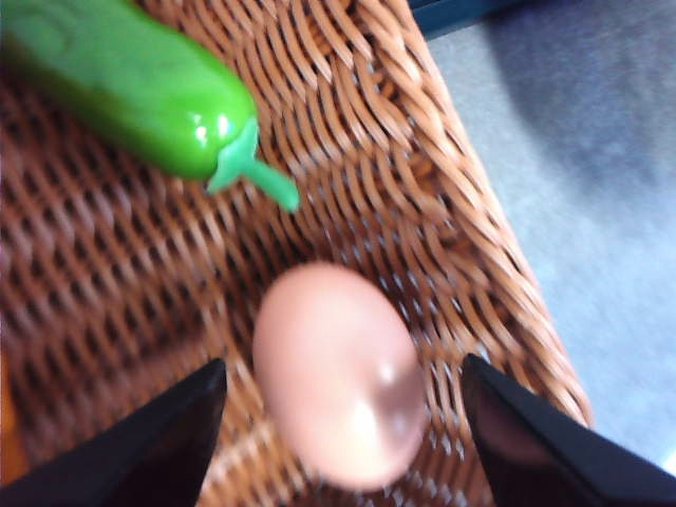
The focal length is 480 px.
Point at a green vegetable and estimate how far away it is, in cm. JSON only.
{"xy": [142, 83], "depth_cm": 10.9}
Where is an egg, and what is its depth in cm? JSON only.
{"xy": [339, 375], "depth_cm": 12.0}
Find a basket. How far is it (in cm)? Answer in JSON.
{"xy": [137, 275], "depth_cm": 13.7}
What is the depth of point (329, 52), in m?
0.123
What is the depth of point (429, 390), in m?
0.150
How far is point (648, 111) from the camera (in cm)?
24.0
